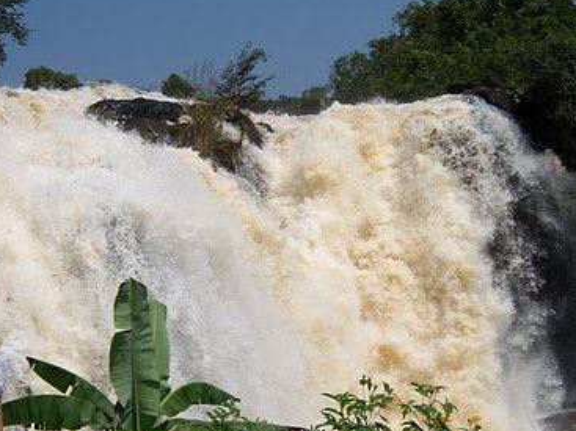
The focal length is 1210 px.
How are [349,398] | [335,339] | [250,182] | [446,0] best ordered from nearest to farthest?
[349,398] < [335,339] < [250,182] < [446,0]

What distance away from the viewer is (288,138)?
1975 cm

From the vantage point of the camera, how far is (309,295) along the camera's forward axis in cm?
1594

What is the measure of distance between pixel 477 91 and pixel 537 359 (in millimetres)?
5693

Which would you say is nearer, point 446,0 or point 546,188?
point 546,188

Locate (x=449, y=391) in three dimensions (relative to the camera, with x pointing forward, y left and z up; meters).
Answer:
(15.68, -2.10, -2.28)

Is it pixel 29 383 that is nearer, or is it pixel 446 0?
pixel 29 383

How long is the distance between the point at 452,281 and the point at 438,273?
0.84 feet

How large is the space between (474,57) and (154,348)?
20.5 m

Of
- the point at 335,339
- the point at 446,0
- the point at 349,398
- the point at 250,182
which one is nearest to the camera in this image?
the point at 349,398

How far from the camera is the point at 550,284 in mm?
18939

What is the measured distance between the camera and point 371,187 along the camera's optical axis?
728 inches

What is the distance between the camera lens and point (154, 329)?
375 inches

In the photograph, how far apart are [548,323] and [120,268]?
24.5 ft

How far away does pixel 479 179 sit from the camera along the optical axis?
19.0m

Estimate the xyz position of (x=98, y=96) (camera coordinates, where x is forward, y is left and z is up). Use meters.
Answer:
(20.22, 3.19, 2.00)

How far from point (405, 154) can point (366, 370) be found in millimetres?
4810

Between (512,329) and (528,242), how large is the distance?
2040 mm

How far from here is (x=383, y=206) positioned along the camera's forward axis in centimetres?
1816

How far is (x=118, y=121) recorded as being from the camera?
17.7 metres

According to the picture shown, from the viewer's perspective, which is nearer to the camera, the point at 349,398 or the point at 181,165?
the point at 349,398

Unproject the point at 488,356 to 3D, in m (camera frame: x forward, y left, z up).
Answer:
(16.28, -2.70, -1.90)

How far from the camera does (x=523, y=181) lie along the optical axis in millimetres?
19554
